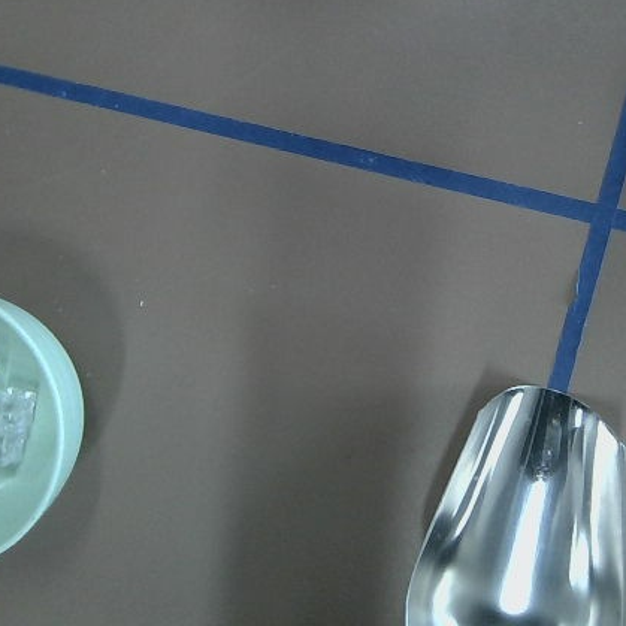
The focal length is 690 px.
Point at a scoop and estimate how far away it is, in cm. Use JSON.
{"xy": [522, 550], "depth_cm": 32.2}
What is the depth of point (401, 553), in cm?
35.6
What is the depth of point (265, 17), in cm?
35.5
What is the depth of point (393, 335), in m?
0.353
